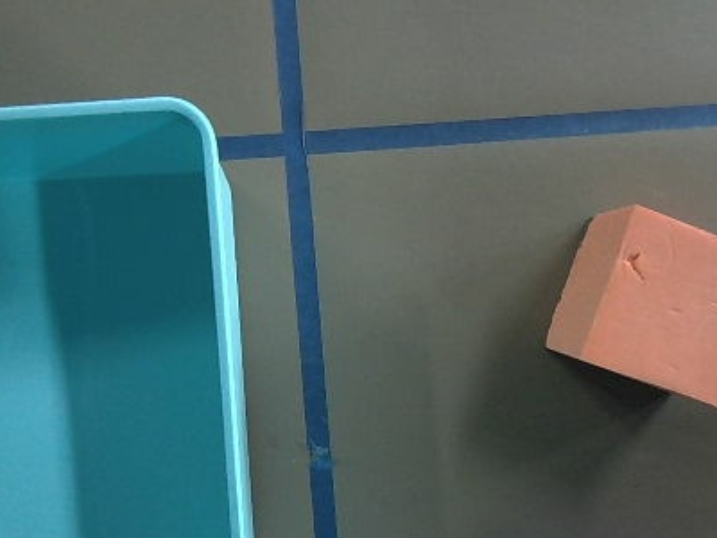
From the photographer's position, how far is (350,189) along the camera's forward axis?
36.0cm

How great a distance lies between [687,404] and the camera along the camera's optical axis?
36.5 cm

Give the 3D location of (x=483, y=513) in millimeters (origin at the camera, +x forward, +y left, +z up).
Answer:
(362, -55, -108)

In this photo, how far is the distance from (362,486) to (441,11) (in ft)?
0.681

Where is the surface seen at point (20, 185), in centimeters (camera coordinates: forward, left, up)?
(35.5, 14.1, 3.5)

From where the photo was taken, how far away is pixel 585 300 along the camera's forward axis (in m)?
0.323

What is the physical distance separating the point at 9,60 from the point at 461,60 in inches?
7.45

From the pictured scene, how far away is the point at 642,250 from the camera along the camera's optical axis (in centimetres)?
30.5

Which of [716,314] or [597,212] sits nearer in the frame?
[716,314]

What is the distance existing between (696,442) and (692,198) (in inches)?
4.26

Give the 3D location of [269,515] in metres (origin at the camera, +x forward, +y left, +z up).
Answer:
(0.359, 0.039, -0.107)

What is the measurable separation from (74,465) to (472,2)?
0.854 ft

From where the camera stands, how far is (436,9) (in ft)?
1.182

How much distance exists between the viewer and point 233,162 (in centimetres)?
35.8

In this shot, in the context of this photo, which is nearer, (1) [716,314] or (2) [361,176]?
(1) [716,314]

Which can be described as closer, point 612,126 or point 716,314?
point 716,314

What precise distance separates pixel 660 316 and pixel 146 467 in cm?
21.9

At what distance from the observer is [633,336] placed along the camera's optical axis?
0.998 ft

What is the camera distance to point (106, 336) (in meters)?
0.356

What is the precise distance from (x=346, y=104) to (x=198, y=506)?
0.184 meters

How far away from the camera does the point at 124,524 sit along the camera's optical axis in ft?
1.168
